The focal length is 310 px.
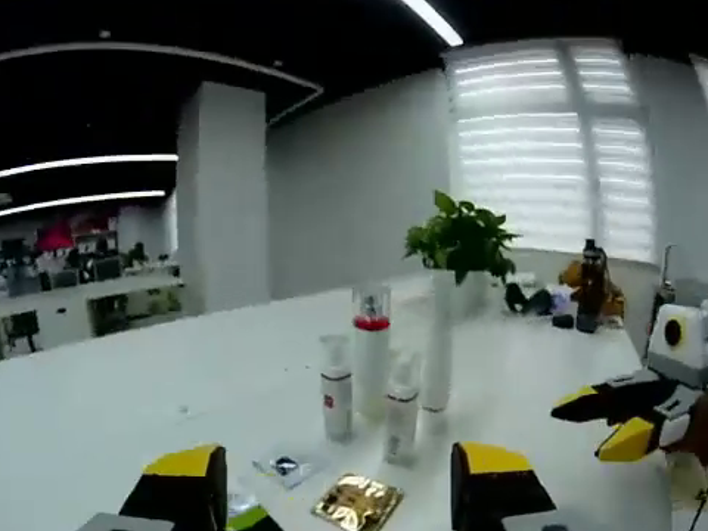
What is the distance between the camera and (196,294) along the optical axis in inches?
105.49

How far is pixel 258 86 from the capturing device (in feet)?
9.50

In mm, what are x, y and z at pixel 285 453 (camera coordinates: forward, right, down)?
(295, -74, 207)

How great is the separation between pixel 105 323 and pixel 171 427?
3489 millimetres

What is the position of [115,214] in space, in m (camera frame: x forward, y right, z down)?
(3.831, -3.688, -0.936)

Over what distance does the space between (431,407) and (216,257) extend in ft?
9.00

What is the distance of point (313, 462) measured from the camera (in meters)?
0.28

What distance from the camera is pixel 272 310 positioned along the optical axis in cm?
100.7

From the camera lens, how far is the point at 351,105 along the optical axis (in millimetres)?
3028

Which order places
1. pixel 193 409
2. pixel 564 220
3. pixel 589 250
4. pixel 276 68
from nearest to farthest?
pixel 193 409 < pixel 589 250 < pixel 564 220 < pixel 276 68

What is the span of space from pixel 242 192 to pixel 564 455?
3086 millimetres

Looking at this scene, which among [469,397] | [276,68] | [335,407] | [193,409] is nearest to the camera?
[335,407]

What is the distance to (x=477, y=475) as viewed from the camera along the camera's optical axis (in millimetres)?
73

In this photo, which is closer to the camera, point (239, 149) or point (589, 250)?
point (589, 250)

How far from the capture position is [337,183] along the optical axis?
10.463 ft

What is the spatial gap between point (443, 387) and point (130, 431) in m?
0.41

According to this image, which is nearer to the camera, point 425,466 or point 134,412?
point 425,466

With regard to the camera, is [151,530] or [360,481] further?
[360,481]

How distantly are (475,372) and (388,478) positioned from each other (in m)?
0.31

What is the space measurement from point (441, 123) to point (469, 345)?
2.39 meters

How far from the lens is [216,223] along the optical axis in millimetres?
2686

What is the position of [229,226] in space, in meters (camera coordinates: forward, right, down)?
(2.793, -1.170, -0.393)

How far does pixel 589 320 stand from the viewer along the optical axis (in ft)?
2.25
